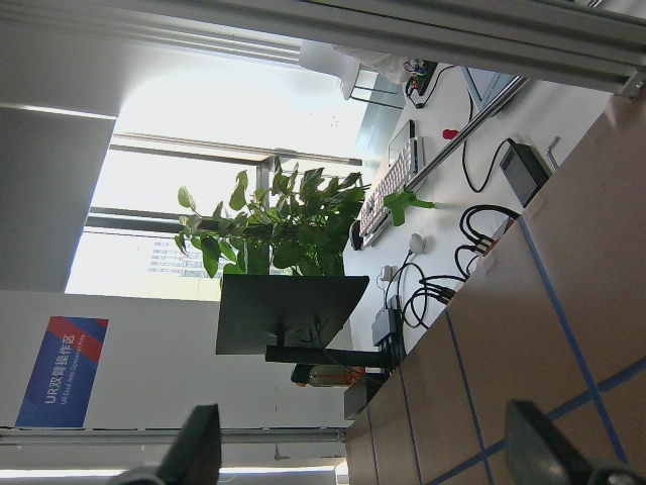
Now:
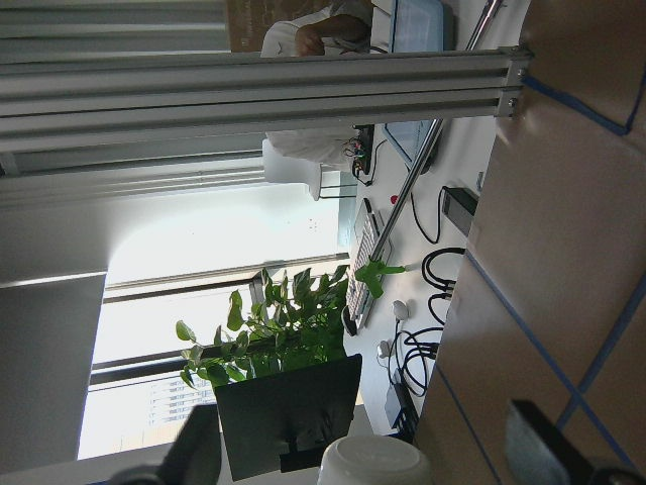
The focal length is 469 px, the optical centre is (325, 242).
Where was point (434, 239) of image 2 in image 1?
[478, 188]
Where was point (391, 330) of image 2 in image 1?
[399, 259]
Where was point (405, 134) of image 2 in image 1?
[483, 71]
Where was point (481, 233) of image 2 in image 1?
[545, 207]
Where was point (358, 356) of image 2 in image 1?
[366, 278]
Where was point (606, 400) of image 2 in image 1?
[624, 405]
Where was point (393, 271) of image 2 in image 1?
[421, 205]
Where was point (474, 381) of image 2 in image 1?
[484, 339]
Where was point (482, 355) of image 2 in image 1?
[502, 320]
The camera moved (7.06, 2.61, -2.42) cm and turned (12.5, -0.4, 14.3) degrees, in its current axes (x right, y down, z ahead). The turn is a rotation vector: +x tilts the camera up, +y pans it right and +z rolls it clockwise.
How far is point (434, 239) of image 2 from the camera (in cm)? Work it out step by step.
Same point in image 1: (478, 188)
Lens distortion: small
Without the rotation = (478, 188) rotated by (-12.5, 0.4, -14.3) degrees = (475, 253)
Parallax in x = 475 − 434 = 41 px
Pixels from centre = 475 − 325 = 150 px
Depth = (focal length × move right − pixels from centre × move ahead) / parallax = (469 × 7.06 − 150 × (-2.42)) / 41 = (3311.14 − (-363)) / 41 = 3674.14 / 41 = 89.6 cm
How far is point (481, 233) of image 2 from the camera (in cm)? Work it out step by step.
Same point in image 1: (545, 207)
Lens distortion: small
Without the rotation = (545, 207) rotated by (-12.5, 0.4, -14.3) degrees = (545, 255)
Parallax in x = 545 − 481 = 64 px
Pixels from centre = 545 − 325 = 220 px
Depth = (focal length × move right − pixels from centre × move ahead) / parallax = (469 × 7.06 − 220 × (-2.42)) / 64 = (3311.14 − (-532.4)) / 64 = 3843.54 / 64 = 60.1 cm
